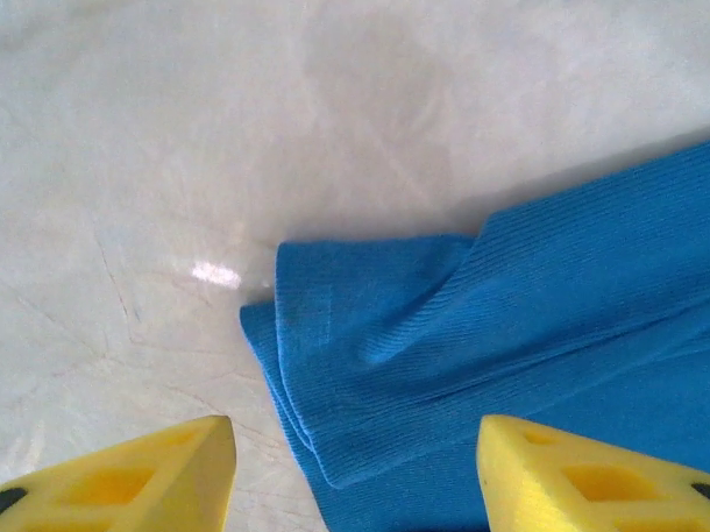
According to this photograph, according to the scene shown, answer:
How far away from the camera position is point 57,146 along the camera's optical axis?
0.448 ft

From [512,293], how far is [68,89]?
14.7 cm

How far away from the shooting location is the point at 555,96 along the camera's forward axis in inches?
5.16

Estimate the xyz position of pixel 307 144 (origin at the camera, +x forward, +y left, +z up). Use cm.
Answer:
(13.7, 1.4, 3.6)

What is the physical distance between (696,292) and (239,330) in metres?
0.155

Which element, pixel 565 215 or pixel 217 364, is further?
pixel 217 364

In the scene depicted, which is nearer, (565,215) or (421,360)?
(565,215)

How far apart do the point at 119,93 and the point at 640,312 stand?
0.588 feet

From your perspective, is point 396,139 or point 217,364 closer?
point 396,139

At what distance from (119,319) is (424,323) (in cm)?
10.7

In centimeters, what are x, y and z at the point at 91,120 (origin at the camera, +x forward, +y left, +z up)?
(13.4, 7.8, 4.3)

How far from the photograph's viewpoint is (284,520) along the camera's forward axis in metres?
0.202

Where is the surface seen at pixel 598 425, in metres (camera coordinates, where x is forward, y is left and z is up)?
(0.176, -0.095, -0.062)

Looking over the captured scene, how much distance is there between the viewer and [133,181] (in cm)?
14.1

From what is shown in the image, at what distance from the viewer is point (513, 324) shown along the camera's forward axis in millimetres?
153

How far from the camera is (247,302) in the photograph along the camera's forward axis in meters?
0.158

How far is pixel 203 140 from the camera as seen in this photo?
136 millimetres

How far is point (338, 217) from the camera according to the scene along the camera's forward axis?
0.146m

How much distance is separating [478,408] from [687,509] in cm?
10.5

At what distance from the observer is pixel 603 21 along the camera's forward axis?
12.3 cm
